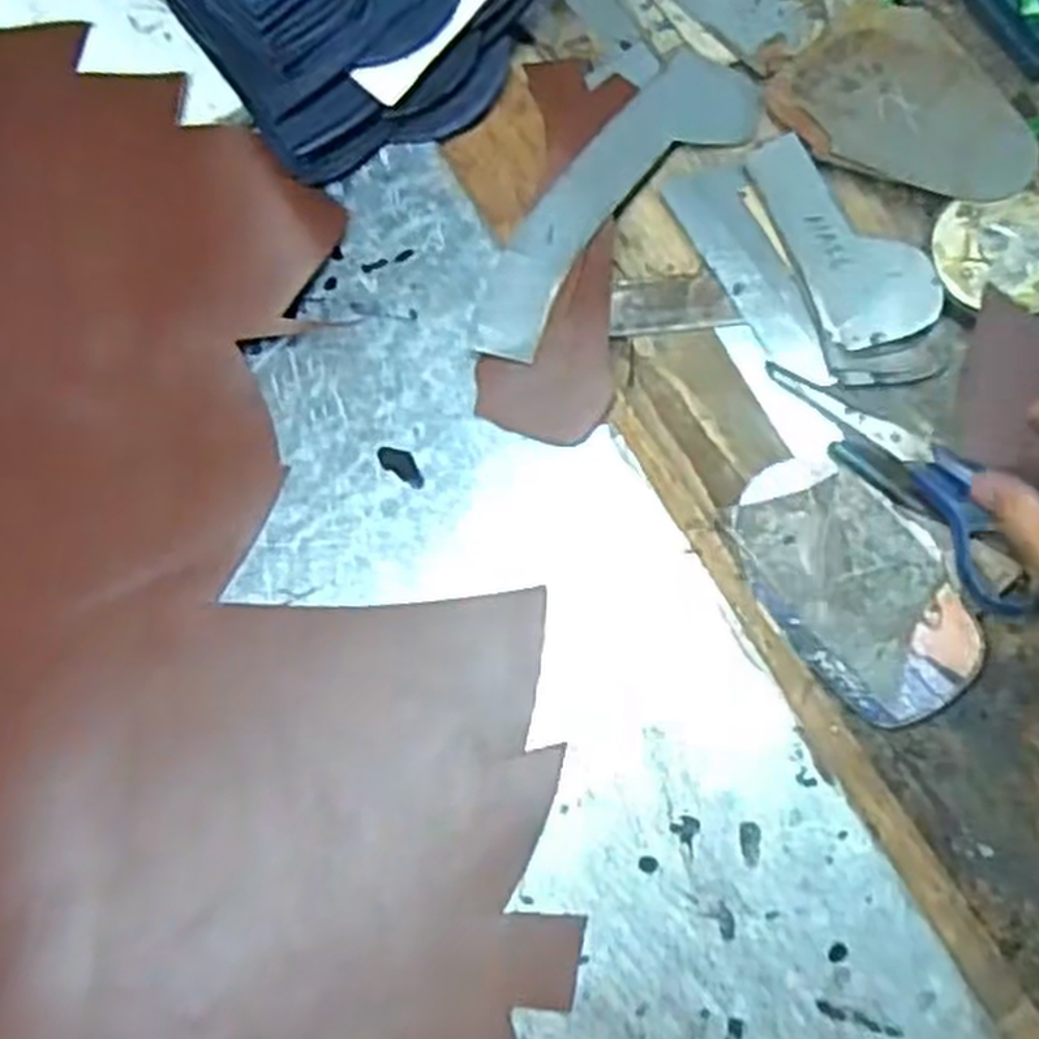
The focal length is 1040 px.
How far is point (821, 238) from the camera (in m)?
0.548
